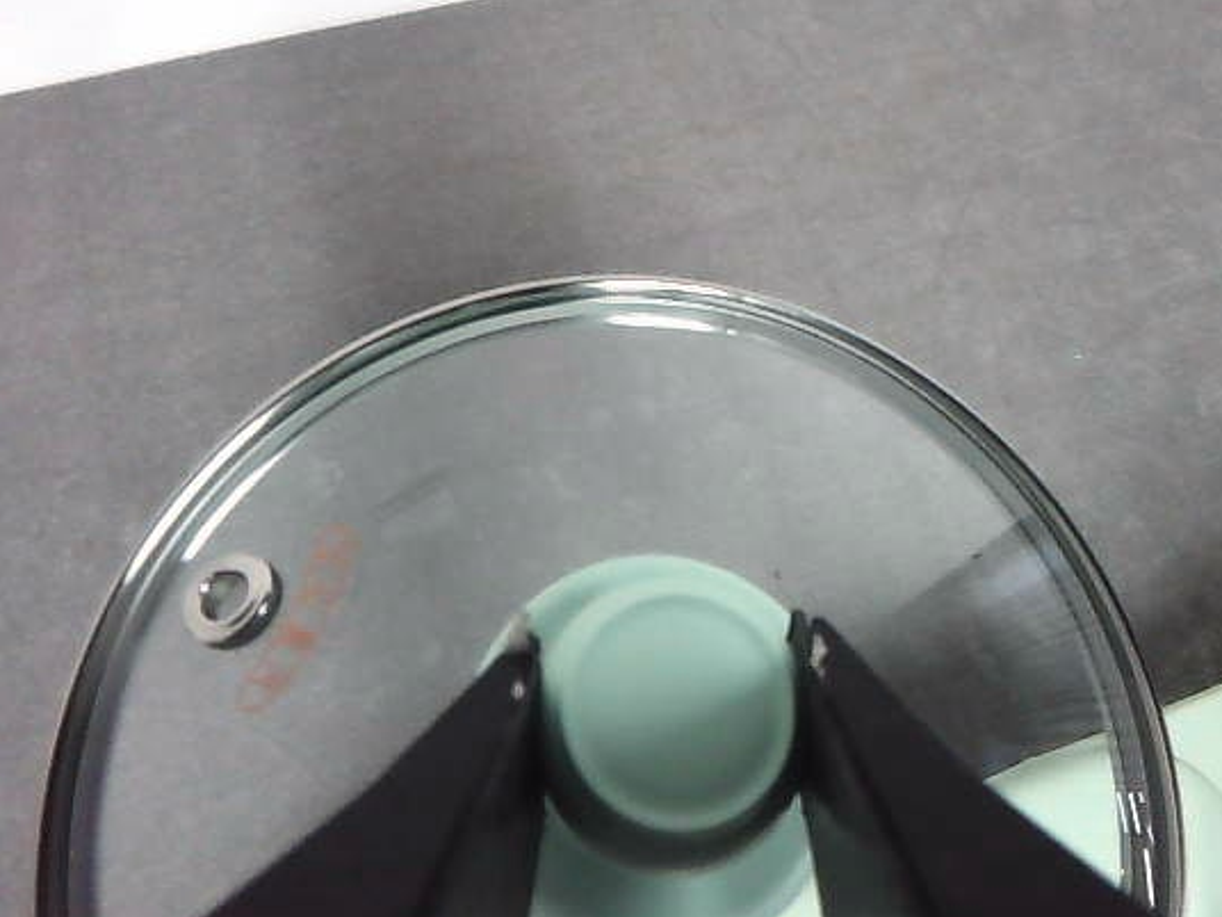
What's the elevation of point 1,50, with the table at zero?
approximately 25 millimeters
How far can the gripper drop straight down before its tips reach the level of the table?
approximately 230 millimeters
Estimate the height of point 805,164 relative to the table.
approximately 0 millimeters
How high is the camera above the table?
approximately 354 millimeters
